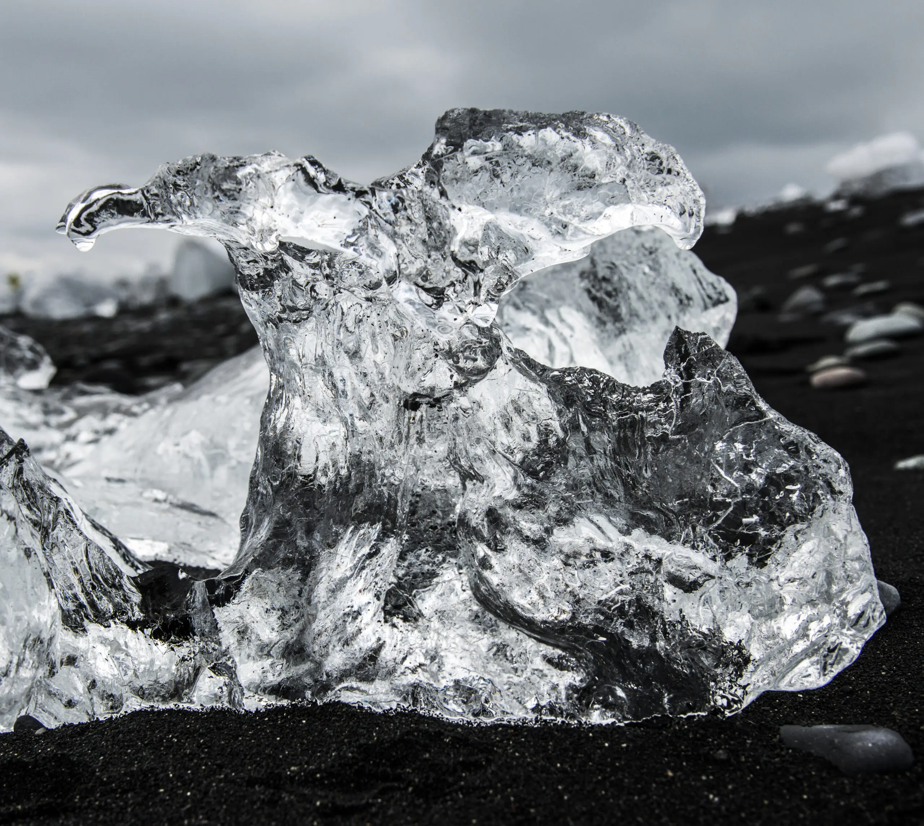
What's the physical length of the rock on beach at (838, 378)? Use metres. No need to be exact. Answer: 0.09 m
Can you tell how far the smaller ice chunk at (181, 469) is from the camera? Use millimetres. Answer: 1441 mm
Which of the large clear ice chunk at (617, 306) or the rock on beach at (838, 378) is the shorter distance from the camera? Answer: the large clear ice chunk
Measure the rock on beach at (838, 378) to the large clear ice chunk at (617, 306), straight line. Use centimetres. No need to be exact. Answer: 72 cm
